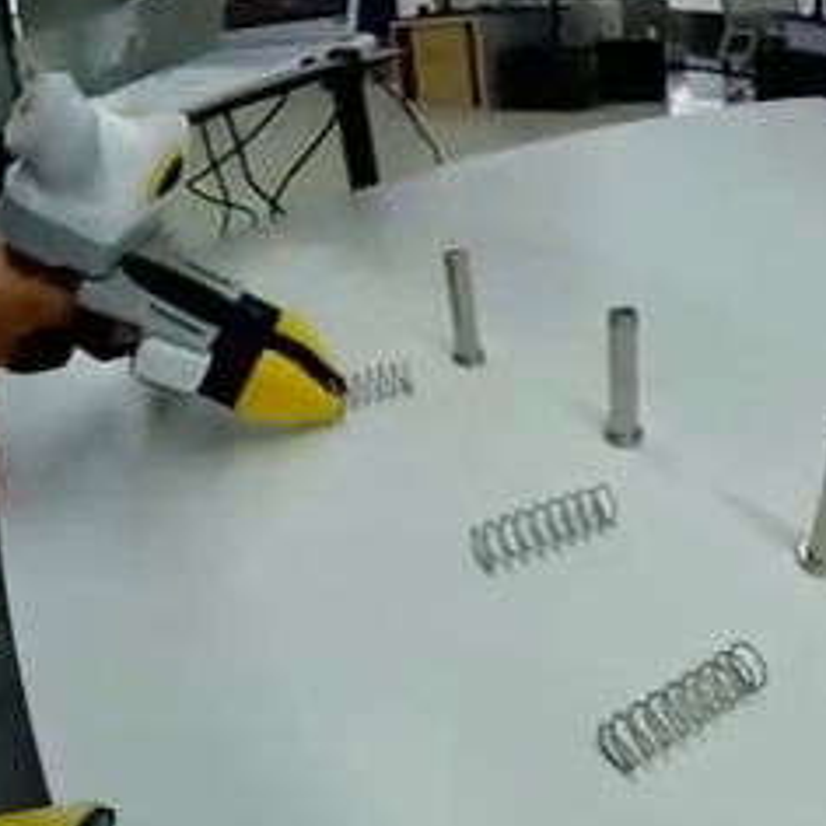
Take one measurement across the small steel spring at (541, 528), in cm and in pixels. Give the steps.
Real size ~ 5.7 cm
Edges: (473, 551), (615, 504)
Apparent size = sqrt((615 - 473)**2 + (551 - 504)**2) = 150 px
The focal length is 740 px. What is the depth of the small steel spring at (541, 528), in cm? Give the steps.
Depth = focal length * real size / apparent size = 740 * 5.7 / 150 = 28.1 cm
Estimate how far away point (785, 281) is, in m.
0.424
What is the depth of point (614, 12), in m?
4.099
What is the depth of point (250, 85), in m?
0.493
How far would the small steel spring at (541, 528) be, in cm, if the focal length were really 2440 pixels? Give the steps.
Depth = focal length * real size / apparent size = 2440 * 5.7 / 150 = 92.7 cm
